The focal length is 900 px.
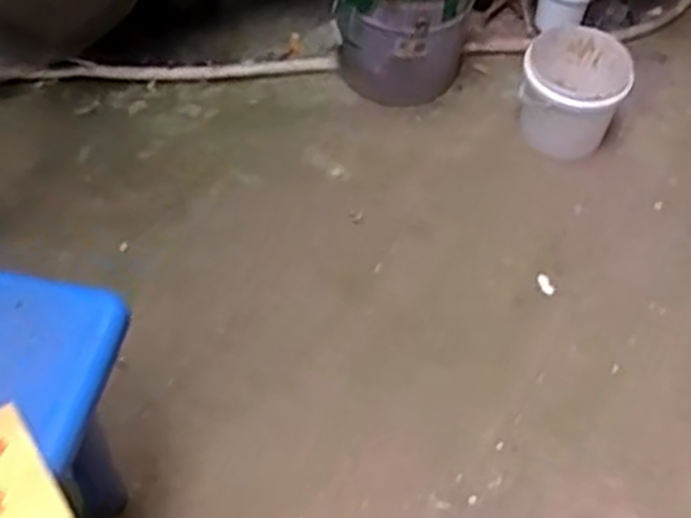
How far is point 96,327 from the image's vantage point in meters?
1.02

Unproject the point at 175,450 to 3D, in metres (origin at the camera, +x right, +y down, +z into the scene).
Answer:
(-0.258, 0.293, 1.391)

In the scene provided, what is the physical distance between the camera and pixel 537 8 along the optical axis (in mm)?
1887

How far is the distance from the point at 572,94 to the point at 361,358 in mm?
654

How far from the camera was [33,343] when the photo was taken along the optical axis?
101.9cm

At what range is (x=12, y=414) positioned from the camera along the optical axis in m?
0.96

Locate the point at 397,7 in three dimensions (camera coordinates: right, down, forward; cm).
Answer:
(9.4, -45.2, 161.1)

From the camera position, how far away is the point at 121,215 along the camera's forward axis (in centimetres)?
166.9

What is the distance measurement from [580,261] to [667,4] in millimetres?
715

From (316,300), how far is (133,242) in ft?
1.14

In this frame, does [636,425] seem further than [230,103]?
No

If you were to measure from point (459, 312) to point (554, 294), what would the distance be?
0.581ft

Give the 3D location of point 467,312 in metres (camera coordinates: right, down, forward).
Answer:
(0.214, 0.094, 1.564)

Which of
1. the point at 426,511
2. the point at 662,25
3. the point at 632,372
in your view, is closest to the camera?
the point at 426,511

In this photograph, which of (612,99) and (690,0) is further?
(690,0)

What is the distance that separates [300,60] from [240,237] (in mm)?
454

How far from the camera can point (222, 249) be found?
5.293 feet

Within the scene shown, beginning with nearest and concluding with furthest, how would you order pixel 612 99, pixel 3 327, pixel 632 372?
pixel 3 327, pixel 632 372, pixel 612 99

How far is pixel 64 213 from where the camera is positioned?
5.544 feet

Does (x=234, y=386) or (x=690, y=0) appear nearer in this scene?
(x=234, y=386)

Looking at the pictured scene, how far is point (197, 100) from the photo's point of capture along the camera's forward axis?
1.79m

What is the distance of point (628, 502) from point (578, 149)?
677 mm

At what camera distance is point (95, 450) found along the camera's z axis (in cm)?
136.3
